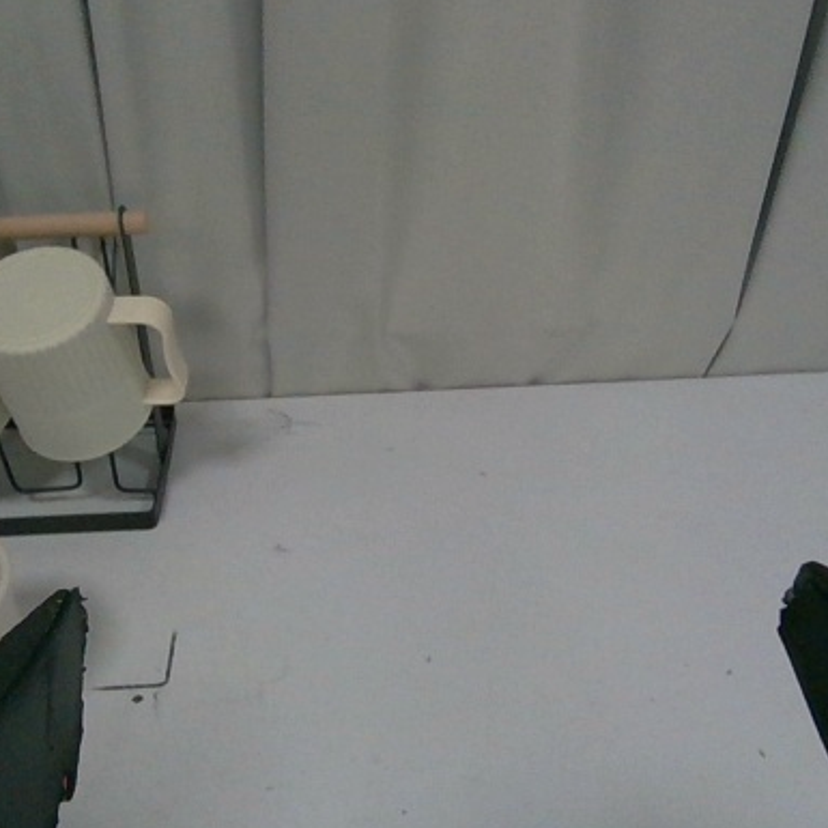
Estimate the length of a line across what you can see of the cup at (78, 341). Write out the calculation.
Actual size ≈ 11.5 cm
Edge pixels: (28, 249), (130, 436)
Size in the image = √((130 − 28)² + (436 − 249)²) = 213 px
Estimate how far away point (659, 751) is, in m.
0.375
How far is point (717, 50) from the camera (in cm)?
49.4
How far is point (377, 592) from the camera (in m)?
0.466
